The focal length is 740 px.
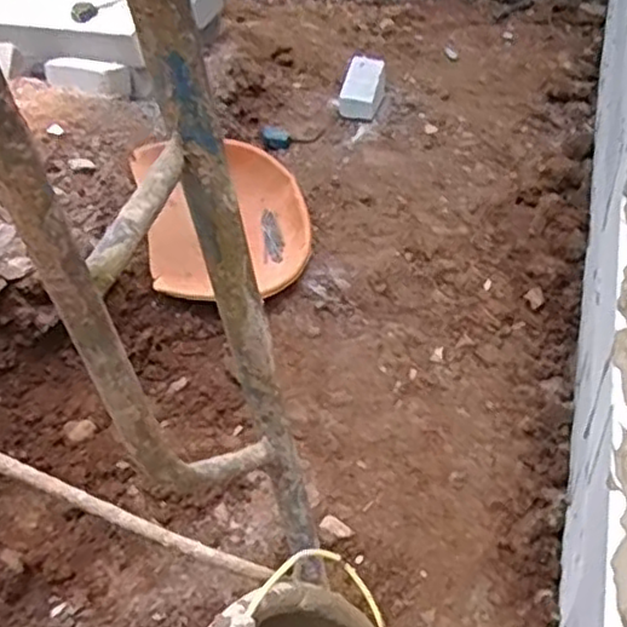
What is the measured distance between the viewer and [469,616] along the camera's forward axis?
1.302 meters

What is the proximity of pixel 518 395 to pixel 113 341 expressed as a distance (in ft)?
4.177

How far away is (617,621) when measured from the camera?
0.750 m

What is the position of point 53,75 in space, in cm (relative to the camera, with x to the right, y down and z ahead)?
(-73.9, -67.9, 219.9)

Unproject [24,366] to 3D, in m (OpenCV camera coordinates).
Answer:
(-0.615, 0.113, 1.630)

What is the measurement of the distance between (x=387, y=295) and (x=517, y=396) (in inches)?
17.10

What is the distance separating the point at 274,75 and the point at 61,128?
0.907 meters

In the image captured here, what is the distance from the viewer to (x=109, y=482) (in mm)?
1520

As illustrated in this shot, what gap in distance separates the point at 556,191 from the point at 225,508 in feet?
4.365

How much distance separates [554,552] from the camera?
1.316 m

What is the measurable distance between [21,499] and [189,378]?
0.414m

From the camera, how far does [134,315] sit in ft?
5.738

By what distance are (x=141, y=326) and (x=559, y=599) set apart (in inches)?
42.33

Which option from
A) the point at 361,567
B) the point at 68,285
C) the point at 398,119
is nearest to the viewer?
the point at 68,285

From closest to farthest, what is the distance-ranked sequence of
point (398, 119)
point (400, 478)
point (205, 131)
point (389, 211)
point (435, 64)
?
point (205, 131), point (400, 478), point (389, 211), point (398, 119), point (435, 64)

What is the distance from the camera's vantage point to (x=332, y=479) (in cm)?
147.5

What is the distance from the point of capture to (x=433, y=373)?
1686 millimetres

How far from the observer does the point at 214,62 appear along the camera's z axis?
94.86 inches

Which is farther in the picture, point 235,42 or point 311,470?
point 235,42

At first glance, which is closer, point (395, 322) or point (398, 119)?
point (395, 322)

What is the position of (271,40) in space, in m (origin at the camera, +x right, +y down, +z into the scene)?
(-0.152, -1.015, 2.812)

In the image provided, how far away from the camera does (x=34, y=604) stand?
1365mm
